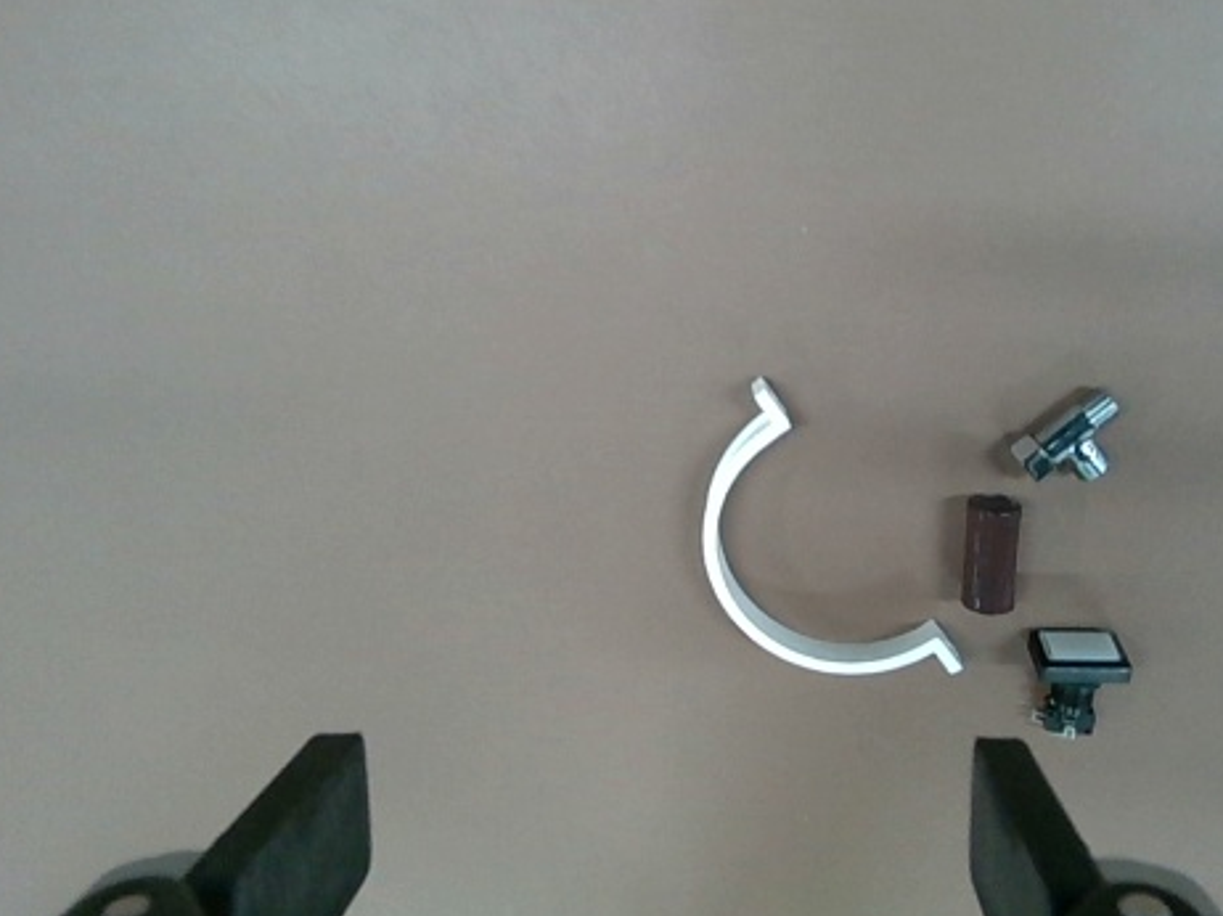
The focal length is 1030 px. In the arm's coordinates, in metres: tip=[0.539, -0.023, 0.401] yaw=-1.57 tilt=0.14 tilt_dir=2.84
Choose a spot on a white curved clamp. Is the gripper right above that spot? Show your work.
White curved clamp: pixel (821, 655)
Going straight down, the gripper lands at: (745, 359)
Gap right in the picture ≈ 0.041 m
Gap up in the picture ≈ -0.170 m
Picture right, in the arm's axes = (cos(yaw), sin(yaw)) = (cos(-1.57), sin(-1.57)) = (0.001, -1.000)
Picture up, in the arm's axes = (-sin(yaw), cos(yaw)) = (1.000, 0.001)
Move = gap right · picture right + gap up · picture up = 0.041 · (0.001, -1.000) + (-0.170) · (1.000, 0.001) = (-0.170, -0.041) m
Goal = tip + move = (0.539, -0.023) + (-0.170, -0.041) = (0.369, -0.064) m
Distance to move = √((-0.170)² + (-0.041)²) = 0.175 m
Lined up (within 0.02 m)? 0.175 ≥ 0.02, so no
